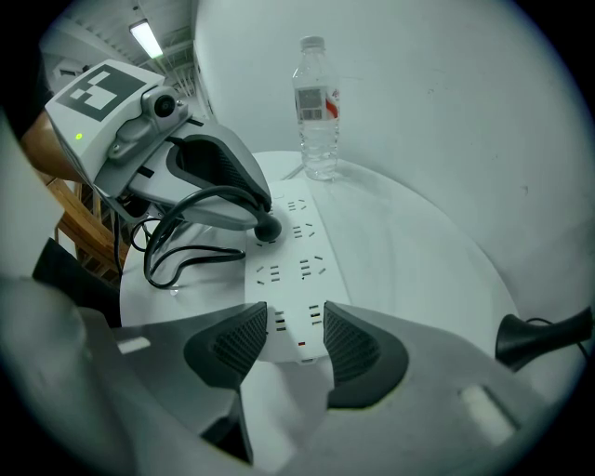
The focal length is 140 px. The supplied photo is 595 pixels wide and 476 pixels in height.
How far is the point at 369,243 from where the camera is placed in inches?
6.70

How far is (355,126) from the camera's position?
0.246 meters

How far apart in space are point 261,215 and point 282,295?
7.1 cm

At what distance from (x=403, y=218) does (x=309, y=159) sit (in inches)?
7.30

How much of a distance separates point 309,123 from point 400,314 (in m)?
0.270

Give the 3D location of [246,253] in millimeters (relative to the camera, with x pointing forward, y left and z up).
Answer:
(145, 53, -19)

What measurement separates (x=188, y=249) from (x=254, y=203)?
170mm

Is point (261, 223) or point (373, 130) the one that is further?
point (373, 130)

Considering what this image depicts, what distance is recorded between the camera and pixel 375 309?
125mm

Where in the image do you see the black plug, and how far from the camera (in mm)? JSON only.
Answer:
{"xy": [267, 228], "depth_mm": 130}

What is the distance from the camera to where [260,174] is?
4.61 inches

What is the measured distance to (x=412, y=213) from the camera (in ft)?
0.622

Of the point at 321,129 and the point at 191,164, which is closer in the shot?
the point at 191,164

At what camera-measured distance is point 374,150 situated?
0.811ft

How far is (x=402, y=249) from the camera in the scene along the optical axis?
158 mm

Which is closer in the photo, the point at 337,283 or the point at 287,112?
the point at 337,283

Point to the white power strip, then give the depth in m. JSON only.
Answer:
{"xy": [295, 266], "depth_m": 0.130}

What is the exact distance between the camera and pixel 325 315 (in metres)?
0.099

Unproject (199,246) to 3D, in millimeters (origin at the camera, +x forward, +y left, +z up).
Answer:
(190, 149, -18)
